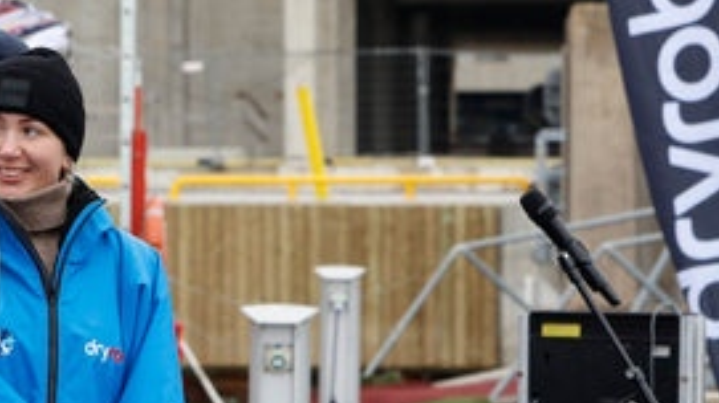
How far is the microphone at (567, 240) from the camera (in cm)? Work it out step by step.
Opposite edges: (528, 185), (610, 307)
True size across the line of sight ≈ 36.6 cm
Size in pixels = √((610 − 528)² + (307 − 185)²) = 147 px
Focal length ≈ 2430 px
Distance from the camera = focal length × true size / size in pixels = 2430 × 36.6 / 147 = 605.0 cm
